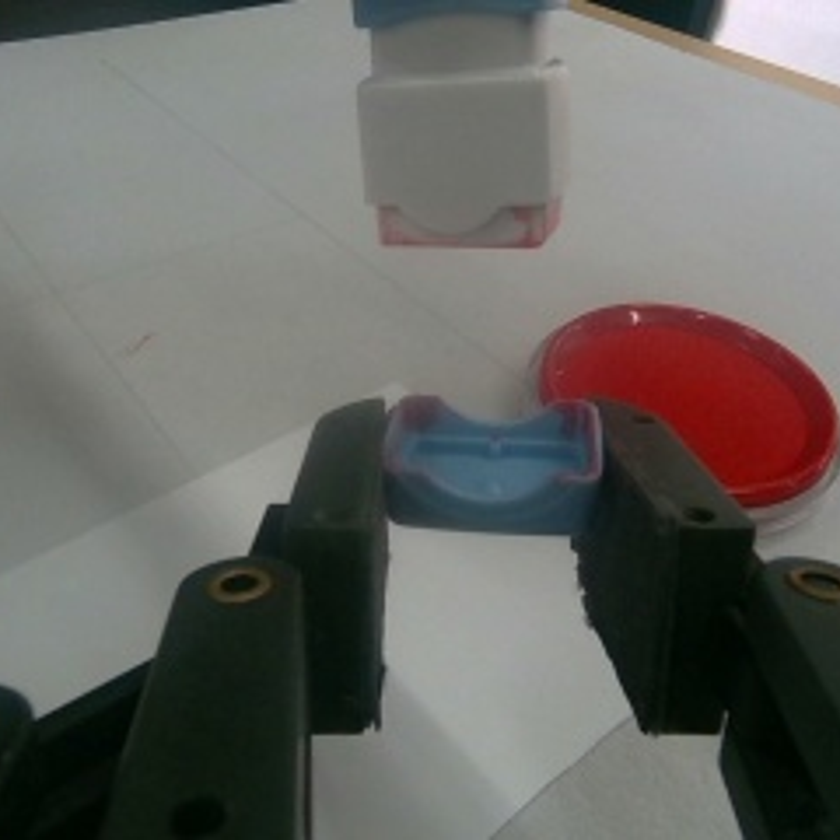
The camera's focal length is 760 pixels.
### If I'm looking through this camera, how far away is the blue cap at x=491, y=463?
8.1 cm.

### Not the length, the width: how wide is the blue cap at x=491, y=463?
1.2 cm or so.

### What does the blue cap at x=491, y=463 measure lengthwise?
Probably 2.4 cm.

